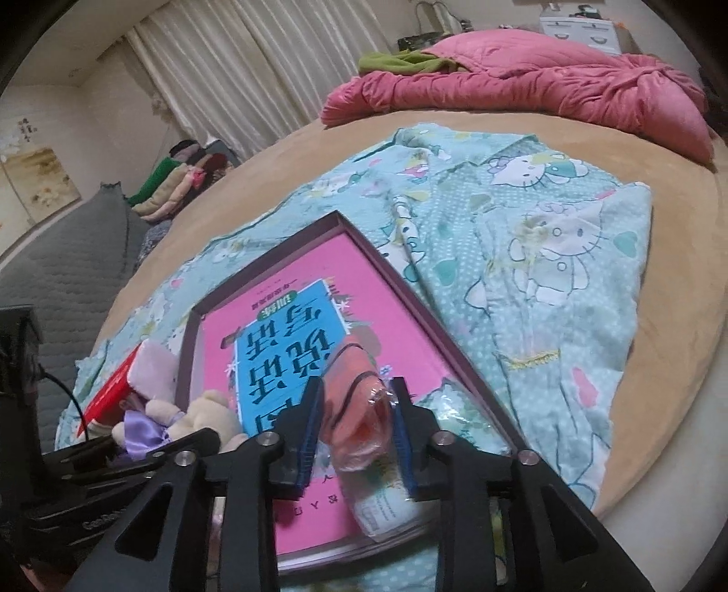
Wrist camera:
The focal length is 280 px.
Operator: Which one is deeper in the image, the spot at pixel [415, 541] or the spot at pixel [360, 105]?
Robot: spot at pixel [360, 105]
Operator: From the camera, how far is the spot at pixel [324, 79], in millimeters? Just the number.
Robot: 2070
Operator: Q: distance between the spot at pixel [415, 541] and the spot at pixel [230, 461], in millimeters? Just the number.
Robot: 101
